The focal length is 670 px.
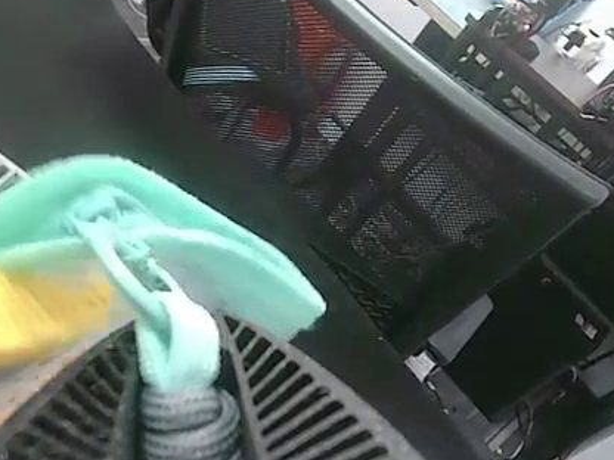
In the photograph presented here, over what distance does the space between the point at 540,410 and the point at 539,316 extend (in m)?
0.370

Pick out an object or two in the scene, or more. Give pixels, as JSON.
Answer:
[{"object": "desk", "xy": [487, 3]}]

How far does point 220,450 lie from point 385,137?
1.938ft

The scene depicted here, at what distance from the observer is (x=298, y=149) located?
0.753 meters

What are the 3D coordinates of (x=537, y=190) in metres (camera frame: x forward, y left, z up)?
(0.594, -0.195, 0.033)

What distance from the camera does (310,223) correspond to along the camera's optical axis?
0.771 m

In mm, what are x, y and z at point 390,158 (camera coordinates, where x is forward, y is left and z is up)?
(688, -84, 72)

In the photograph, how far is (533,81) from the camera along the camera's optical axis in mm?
1370

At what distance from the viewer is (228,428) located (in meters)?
0.111

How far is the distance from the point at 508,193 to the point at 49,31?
17.25 inches

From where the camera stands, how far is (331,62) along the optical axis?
0.672m

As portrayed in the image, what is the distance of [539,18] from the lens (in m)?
1.363

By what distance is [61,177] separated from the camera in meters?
0.140

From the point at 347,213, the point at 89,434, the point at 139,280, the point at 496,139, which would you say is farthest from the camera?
the point at 347,213

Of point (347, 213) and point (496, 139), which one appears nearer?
point (496, 139)

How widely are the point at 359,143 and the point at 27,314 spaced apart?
23.17 inches

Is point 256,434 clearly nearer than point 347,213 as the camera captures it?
Yes

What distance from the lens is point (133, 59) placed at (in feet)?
2.101
